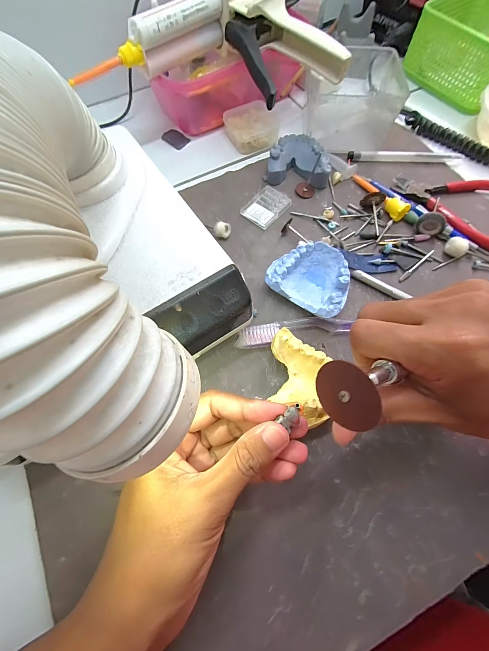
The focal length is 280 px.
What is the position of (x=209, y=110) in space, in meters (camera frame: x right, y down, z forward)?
(-0.042, -0.259, 0.339)

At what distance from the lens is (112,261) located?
195 millimetres

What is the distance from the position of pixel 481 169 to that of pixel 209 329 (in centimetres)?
36.6

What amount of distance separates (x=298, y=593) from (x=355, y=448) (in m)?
0.098

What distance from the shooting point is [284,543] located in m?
0.190

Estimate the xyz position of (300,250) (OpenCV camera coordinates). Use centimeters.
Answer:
(4.8, -6.5, 24.4)

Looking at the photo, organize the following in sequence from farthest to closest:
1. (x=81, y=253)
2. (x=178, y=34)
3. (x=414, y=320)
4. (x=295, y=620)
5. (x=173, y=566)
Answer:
(x=178, y=34) → (x=295, y=620) → (x=414, y=320) → (x=173, y=566) → (x=81, y=253)

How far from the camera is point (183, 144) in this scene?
341 mm

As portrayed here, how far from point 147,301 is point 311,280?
0.146 metres

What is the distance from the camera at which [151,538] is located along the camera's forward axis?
0.426 ft

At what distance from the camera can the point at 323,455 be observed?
208 mm

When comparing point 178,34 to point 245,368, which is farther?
point 178,34

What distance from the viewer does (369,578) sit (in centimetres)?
18.1

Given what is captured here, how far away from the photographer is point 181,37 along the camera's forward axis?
270mm

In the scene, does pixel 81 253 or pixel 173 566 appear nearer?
pixel 81 253

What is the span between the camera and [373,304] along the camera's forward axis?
0.168 meters

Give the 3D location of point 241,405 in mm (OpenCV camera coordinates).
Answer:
(-2, 46, 164)

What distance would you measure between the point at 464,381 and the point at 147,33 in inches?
14.15

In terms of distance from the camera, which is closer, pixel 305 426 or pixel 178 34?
pixel 305 426

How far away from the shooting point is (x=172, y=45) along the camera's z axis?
271 mm

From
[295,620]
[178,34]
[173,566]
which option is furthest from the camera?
[178,34]

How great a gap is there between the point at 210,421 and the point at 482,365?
0.139 m

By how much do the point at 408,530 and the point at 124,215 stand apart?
0.977ft
